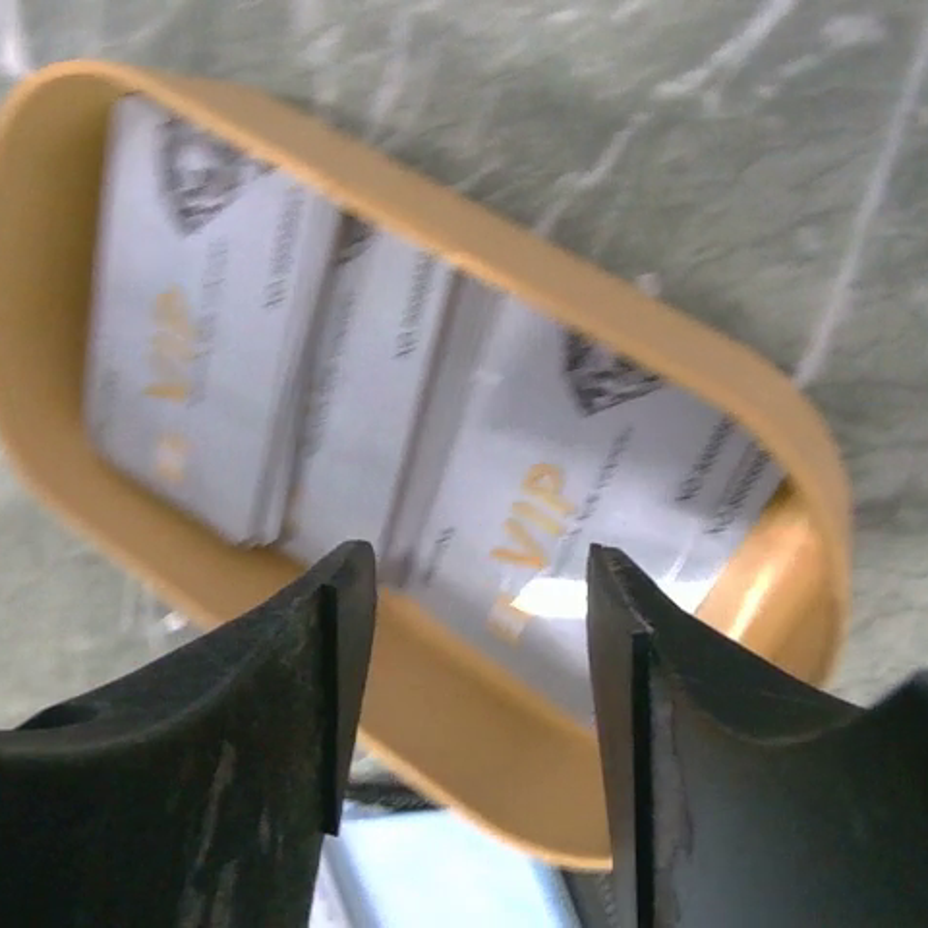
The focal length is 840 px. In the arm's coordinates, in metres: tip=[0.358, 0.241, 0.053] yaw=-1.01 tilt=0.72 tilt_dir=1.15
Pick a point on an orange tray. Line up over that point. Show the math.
Orange tray: at (476, 743)
Where the gripper would land: (551, 509)
Offset right in the picture ≈ -0.011 m
Offset up in the picture ≈ -0.051 m
Picture right, in the arm's axes = (cos(yaw), sin(yaw)) = (cos(-1.01), sin(-1.01)) = (0.532, -0.847)
Picture up, in the arm's axes = (-sin(yaw), cos(yaw)) = (0.847, 0.532)
Move = offset right × picture right + offset up × picture up = -0.011 × (0.532, -0.847) + (-0.051) × (0.847, 0.532) = (-0.049, -0.018) m
New position = tip + move = (0.358, 0.241) + (-0.049, -0.018) = (0.309, 0.223) m
Distance to move = √((-0.049)² + (-0.018)²) = 0.052 m
Lined up already (within 0.02 m)? 0.052 ≥ 0.02, so no
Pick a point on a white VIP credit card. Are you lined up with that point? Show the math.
White VIP credit card: at (215, 227)
Where the gripper would land: (551, 509)
Offset right in the picture ≈ -0.068 m
Offset up in the picture ≈ 0.057 m
Picture right, in the arm's axes = (cos(yaw), sin(yaw)) = (cos(-1.01), sin(-1.01)) = (0.532, -0.847)
Picture up, in the arm's axes = (-sin(yaw), cos(yaw)) = (0.847, 0.532)
Move = offset right × picture right + offset up × picture up = -0.068 × (0.532, -0.847) + 0.057 × (0.847, 0.532) = (0.012, 0.088) m
New position = tip + move = (0.358, 0.241) + (0.012, 0.088) = (0.370, 0.329) m
Distance to move = √(0.012² + 0.088²) = 0.089 m
Lined up (within 0.02 m)? 0.089 ≥ 0.02, so no
